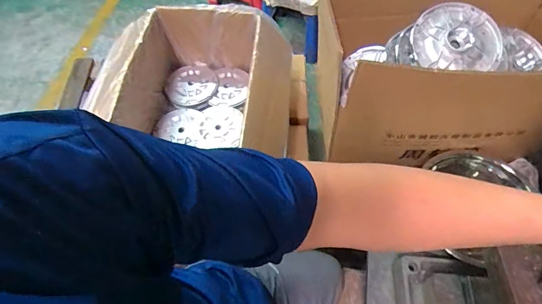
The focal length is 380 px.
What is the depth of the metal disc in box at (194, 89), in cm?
100.9
